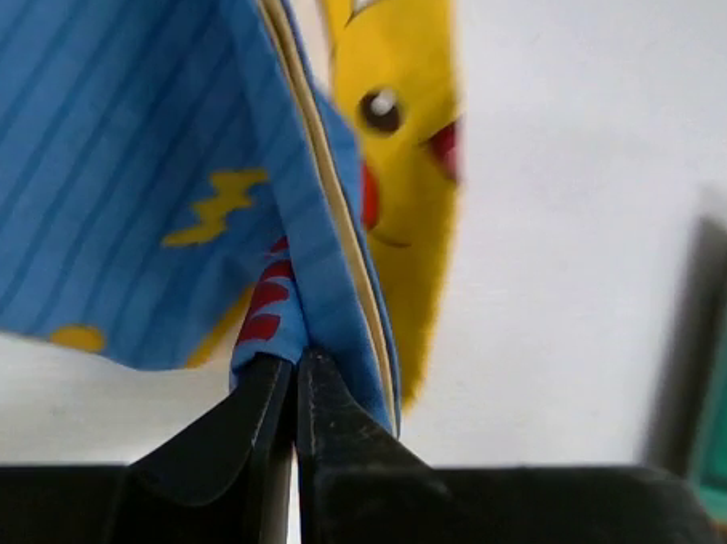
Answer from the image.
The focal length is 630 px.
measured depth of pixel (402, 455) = 8.4 centimetres
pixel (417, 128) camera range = 24.9 centimetres
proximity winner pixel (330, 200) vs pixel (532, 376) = Pixel (330, 200)
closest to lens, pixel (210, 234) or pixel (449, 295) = Pixel (210, 234)
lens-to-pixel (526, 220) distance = 30.3 centimetres
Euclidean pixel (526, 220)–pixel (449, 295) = 5.7 centimetres
